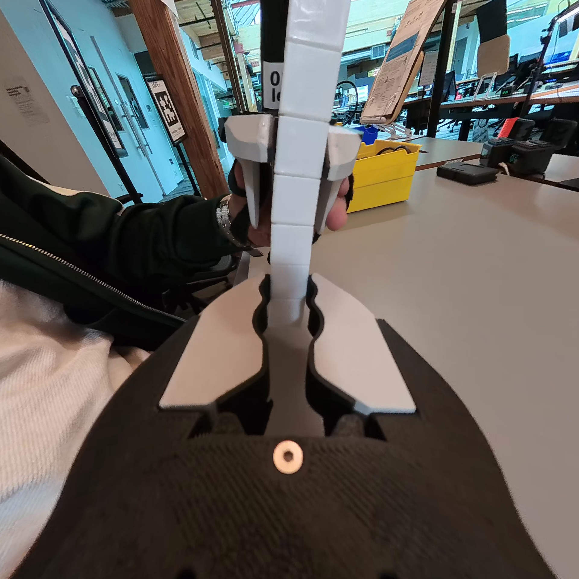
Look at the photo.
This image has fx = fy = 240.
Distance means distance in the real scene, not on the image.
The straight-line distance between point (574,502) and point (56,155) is 4.45 m.
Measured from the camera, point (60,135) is 2.87 m away.
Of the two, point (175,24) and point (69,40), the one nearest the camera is point (69,40).
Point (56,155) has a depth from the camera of 2.94 m.
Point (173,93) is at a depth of 1.44 m.
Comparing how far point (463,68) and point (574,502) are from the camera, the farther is point (463,68).
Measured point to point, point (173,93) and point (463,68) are 6.28 m apart.
